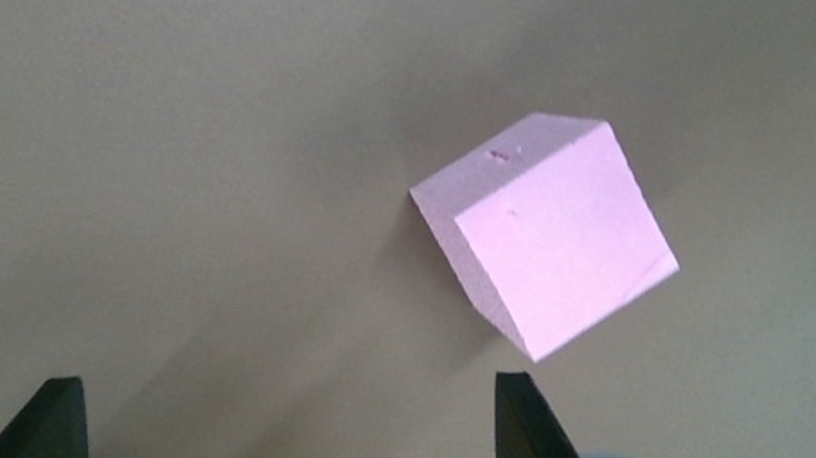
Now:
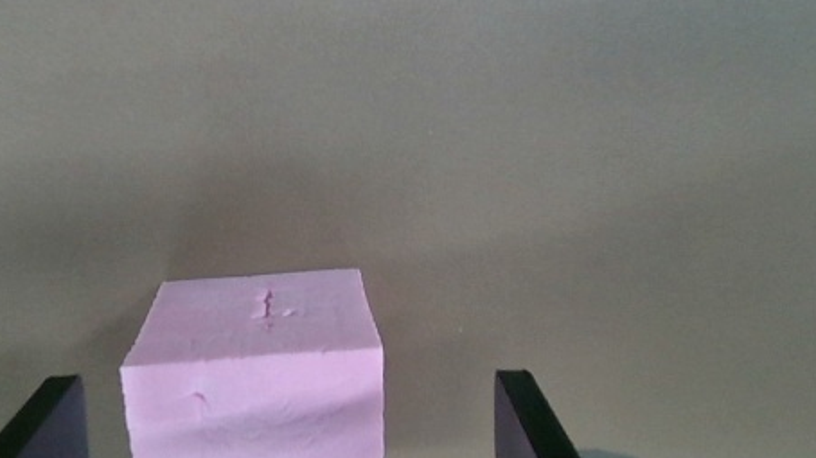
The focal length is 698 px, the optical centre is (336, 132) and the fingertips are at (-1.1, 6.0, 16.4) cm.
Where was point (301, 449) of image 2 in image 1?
[590, 216]
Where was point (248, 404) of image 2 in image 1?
[543, 204]
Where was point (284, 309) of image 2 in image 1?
[515, 149]
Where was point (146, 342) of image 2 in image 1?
[449, 206]
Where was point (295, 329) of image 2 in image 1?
[537, 149]
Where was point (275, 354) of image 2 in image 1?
[543, 161]
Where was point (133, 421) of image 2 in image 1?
[478, 250]
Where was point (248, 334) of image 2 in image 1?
[512, 166]
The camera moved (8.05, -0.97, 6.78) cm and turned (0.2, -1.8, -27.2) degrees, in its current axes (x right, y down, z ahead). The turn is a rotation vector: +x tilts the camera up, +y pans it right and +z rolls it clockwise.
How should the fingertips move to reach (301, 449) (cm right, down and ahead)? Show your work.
Same point in image 1: (590, 216)
Lens distortion: small
Corrected for the turn = (590, 216) rotated by (-0.2, 1.8, 27.2) degrees = (546, 333)
Parallax in x = 546 - 301 = 245 px
Pixels from centre = 546 - 336 = 210 px
Depth = (focal length × move right - pixels from centre × move ahead) / parallax = (698 × 8.05 - 210 × 6.78) / 245 = (5618.9 - 1423.8) / 245 = 4195.1 / 245 = 17.1 cm
Right of the camera = (x - centre x) × depth / focal length = (301 - 336) × 17.1 / 698 = -0.9 cm
Down from the camera = (y - centre y) × depth / focal length = (449 - 132) × 17.1 / 698 = 7.8 cm
Offset = (right, down, depth) - fingertips = (-0.9, 7.8, 17.1) - (-1.1, 6.0, 16.4) = (0.2, 1.8, 0.7) cm
If I closed now, would that point be between the fingertips? no
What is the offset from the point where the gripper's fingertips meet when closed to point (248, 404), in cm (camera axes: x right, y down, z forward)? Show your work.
Same point in image 1: (543, 204)
Lens distortion: small
Corrected for the turn = (543, 204) rotated by (-0.2, 1.8, 27.2) degrees = (509, 300)
Parallax in x = 509 - 248 = 261 px
Pixels from centre = 509 - 336 = 173 px
Depth = (focal length × move right - pixels from centre × move ahead) / parallax = (698 × 8.05 - 173 × 6.78) / 261 = (5618.9 - 1172.94) / 261 = 4445.96 / 261 = 17.0 cm
Right of the camera = (x - centre x) × depth / focal length = (248 - 336) × 17.0 / 698 = -2.1 cm
Down from the camera = (y - centre y) × depth / focal length = (404 - 132) × 17.0 / 698 = 6.6 cm
Offset = (right, down, depth) - fingertips = (-2.1, 6.6, 17.0) - (-1.1, 6.0, 16.4) = (-1.0, 0.6, 0.6) cm
If I closed now, would that point be between the fingertips? maybe
